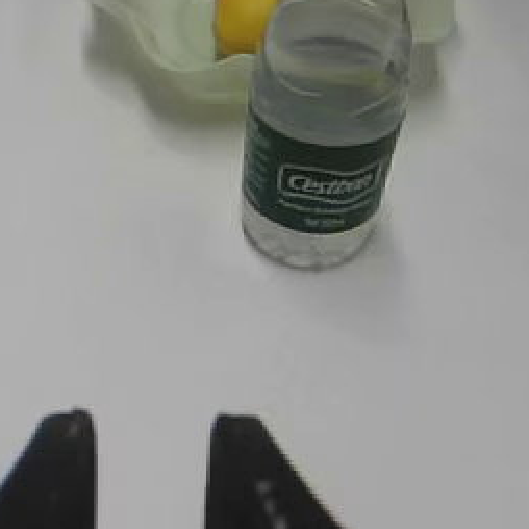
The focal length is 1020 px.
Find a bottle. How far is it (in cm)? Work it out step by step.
Position in the image: (332, 61)
Edge pixels: (256, 62), (407, 79)
Size in the image = √((407 - 256)² + (79 - 62)²) = 152 px
Actual size ≈ 5.8 cm
Distance from the camera = focal length × actual size / size in the image = 1020 × 5.8 / 152 = 38.9 cm
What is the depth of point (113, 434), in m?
0.404
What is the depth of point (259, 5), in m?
0.524
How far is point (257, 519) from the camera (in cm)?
9.2
